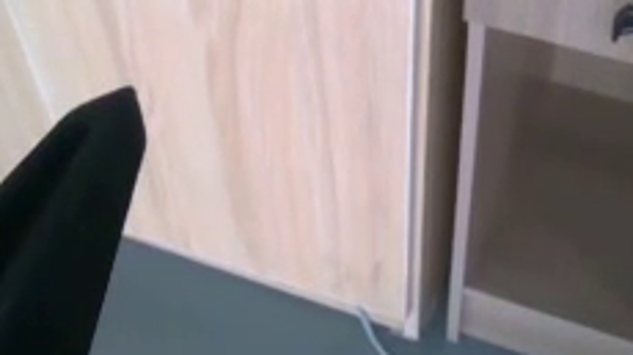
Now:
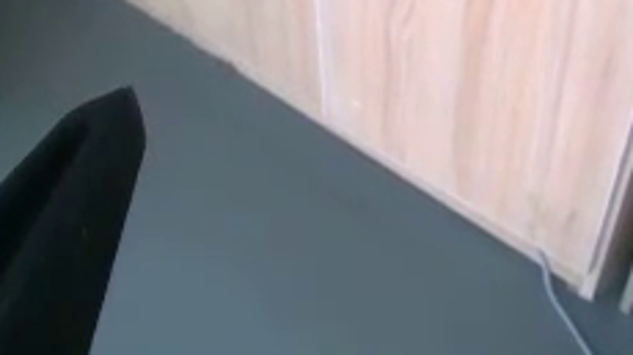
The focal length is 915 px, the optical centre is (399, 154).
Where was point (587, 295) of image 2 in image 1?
[412, 335]
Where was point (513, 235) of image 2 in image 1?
[322, 296]
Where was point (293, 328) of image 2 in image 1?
out of view
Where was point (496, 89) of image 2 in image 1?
[265, 160]
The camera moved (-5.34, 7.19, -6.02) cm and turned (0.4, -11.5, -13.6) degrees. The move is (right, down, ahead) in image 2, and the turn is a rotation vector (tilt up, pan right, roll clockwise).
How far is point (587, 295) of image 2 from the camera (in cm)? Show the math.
Match in image 1: (412, 335)
Lens distortion: small
Without the rotation = (412, 335) rotated by (-0.4, 11.5, 13.6) degrees = (552, 365)
Disparity in y = 365 − 295 = 70 px
Pixels from centre = 365 − 154 = 211 px
Depth = (focal length × move down − pixels from centre × move ahead) ÷ disparity = (915 × 7.19 − 211 × (-6.02)) ÷ 70 = (6578.85 − (-1270.22)) ÷ 70 = 7849.07 ÷ 70 = 112.1 cm
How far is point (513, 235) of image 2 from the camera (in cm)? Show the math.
Match in image 1: (322, 296)
Lens distortion: small
Without the rotation = (322, 296) rotated by (-0.4, 11.5, 13.6) degrees = (472, 302)
Disparity in y = 302 − 235 = 67 px
Pixels from centre = 302 − 154 = 148 px
Depth = (focal length × move down − pixels from centre × move ahead) ÷ disparity = (915 × 7.19 − 148 × (-6.02)) ÷ 67 = (6578.85 − (-890.96)) ÷ 67 = 7469.81 ÷ 67 = 111.5 cm
